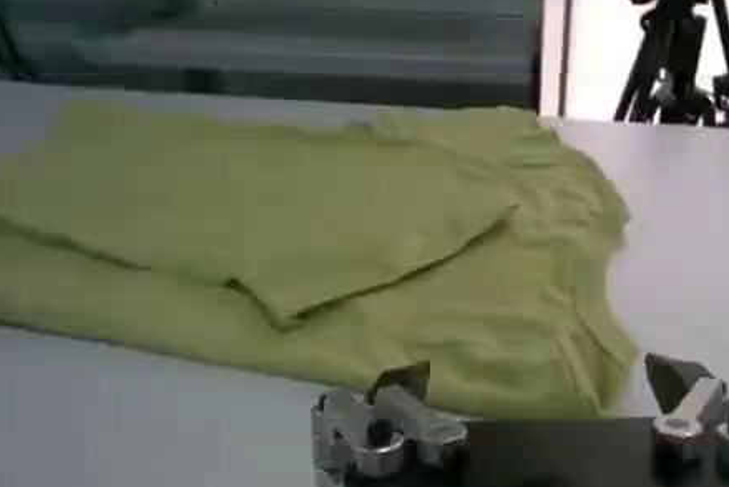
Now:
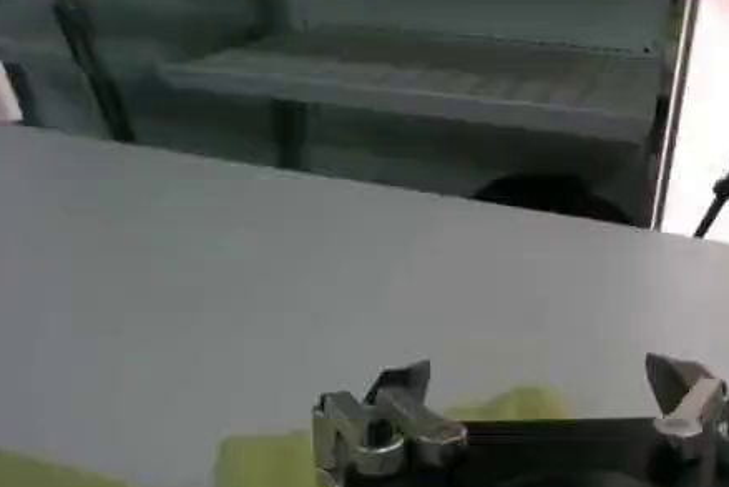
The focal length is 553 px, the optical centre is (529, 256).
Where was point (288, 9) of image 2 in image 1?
out of view
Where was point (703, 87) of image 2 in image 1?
[584, 45]
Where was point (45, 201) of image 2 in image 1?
[32, 125]
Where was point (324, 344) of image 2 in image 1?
[285, 180]
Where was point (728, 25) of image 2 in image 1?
out of view
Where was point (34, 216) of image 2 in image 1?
[28, 133]
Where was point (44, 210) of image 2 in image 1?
[34, 130]
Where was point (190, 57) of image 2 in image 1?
[104, 36]
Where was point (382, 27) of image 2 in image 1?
[292, 5]
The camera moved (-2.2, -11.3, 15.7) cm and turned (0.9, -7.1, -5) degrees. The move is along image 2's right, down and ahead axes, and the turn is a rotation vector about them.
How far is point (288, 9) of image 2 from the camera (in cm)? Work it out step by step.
Match in image 1: out of view, so can't triangulate
Depth by eye ~ 125.6 cm
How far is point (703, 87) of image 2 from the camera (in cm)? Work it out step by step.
Match in image 1: (584, 45)
Lens distortion: small
Corrected for the turn = (584, 45) rotated by (-0.9, 7.1, 5) degrees = (672, 59)
Shift in x = 672 - 703 = -31 px
Pixels from centre = 672 - 529 = 143 px
Depth = (focal length * move right - pixels from centre * move ahead) / shift = (553 * (-2.2) - 143 * 15.7) / (-31) = (-1216.6 - 2245.1) / (-31) = -3461.7 / (-31) = 111.7 cm
